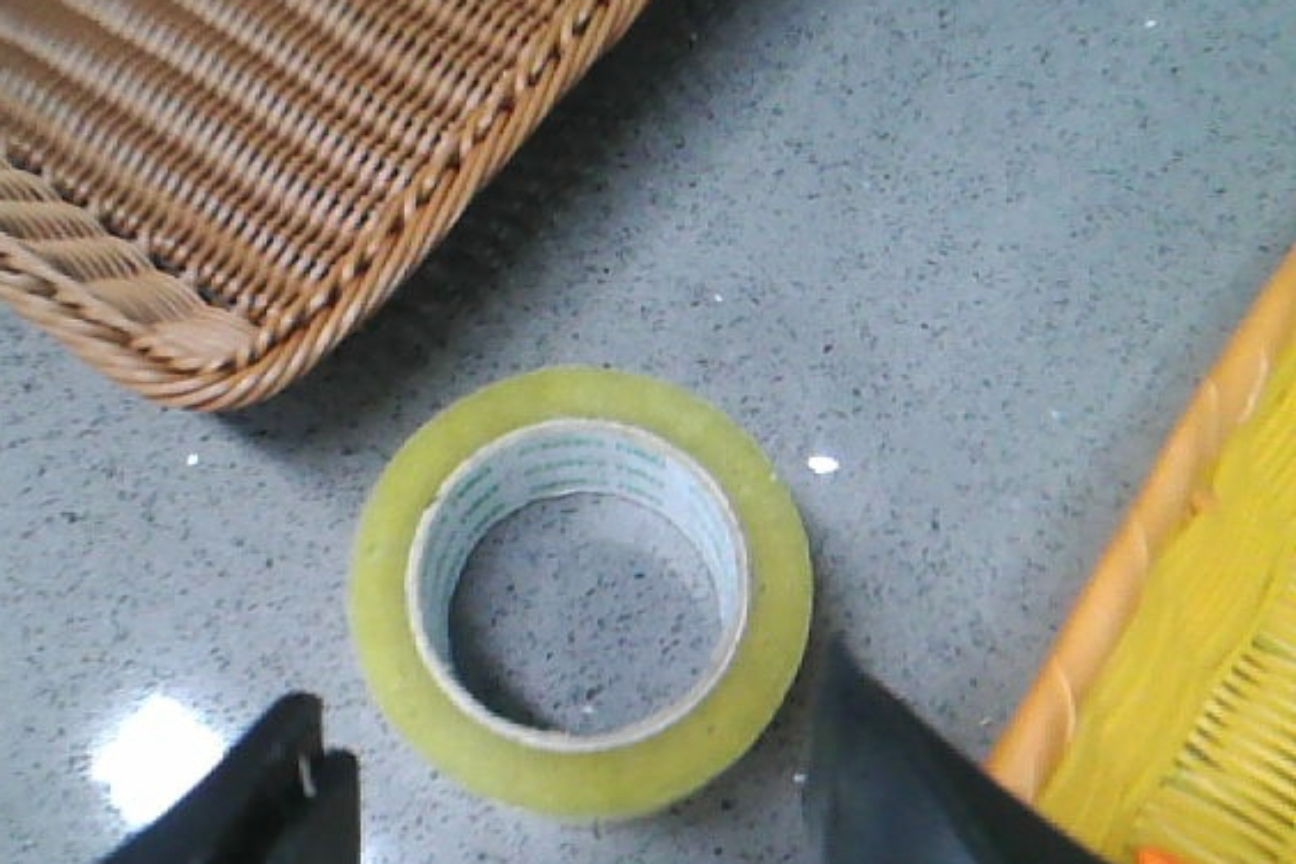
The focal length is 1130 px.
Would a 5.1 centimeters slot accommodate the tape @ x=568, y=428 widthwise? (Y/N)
N
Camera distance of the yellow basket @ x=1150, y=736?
26.1 centimeters
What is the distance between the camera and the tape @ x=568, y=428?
28.4 centimeters
